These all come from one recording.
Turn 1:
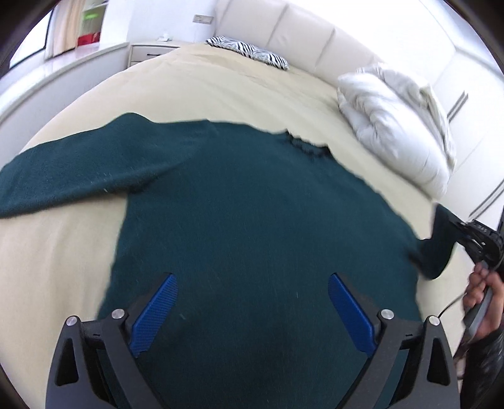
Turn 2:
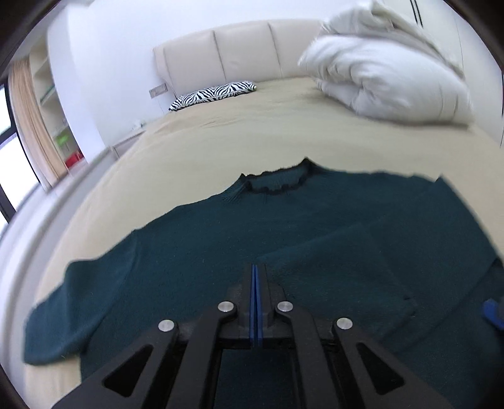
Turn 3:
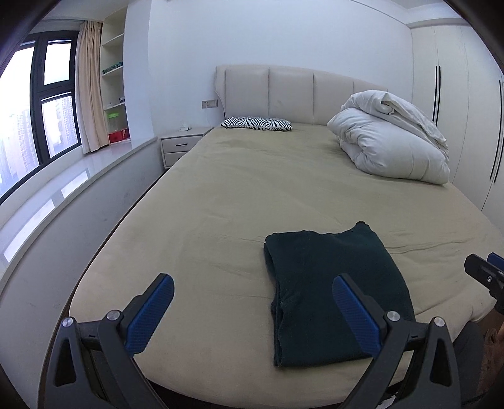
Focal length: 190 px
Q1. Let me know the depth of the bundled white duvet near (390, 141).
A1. 55.0 centimetres.

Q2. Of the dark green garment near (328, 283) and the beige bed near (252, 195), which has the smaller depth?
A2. The dark green garment.

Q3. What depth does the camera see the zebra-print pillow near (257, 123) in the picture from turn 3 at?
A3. 131.7 centimetres.

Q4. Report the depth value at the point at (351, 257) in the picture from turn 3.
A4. 30.8 centimetres.

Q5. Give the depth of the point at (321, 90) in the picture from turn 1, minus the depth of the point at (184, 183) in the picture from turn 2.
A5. 65.3 centimetres.

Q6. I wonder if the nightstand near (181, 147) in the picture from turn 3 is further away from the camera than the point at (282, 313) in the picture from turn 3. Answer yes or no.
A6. Yes.

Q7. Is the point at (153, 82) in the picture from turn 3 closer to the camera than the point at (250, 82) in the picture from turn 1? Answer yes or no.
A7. No.

